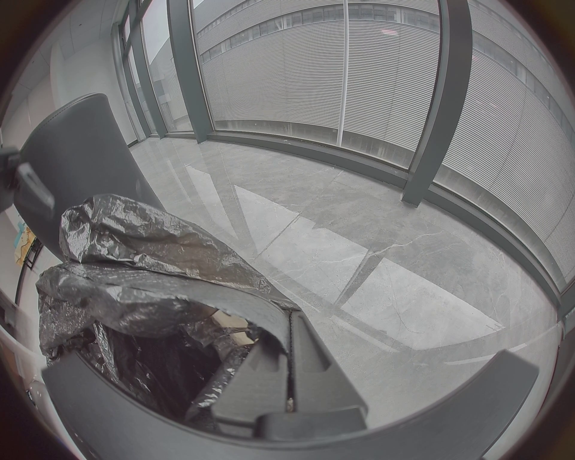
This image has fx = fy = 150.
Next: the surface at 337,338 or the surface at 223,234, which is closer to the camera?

surface at 337,338

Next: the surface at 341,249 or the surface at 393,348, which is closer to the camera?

surface at 393,348

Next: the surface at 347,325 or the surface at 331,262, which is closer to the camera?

surface at 347,325

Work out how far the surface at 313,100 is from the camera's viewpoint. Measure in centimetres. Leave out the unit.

57.3

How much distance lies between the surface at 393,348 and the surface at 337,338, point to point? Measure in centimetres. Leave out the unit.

11.8

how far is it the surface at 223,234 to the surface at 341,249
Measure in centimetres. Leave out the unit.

32.8

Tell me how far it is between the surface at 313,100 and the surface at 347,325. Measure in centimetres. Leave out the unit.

83.2

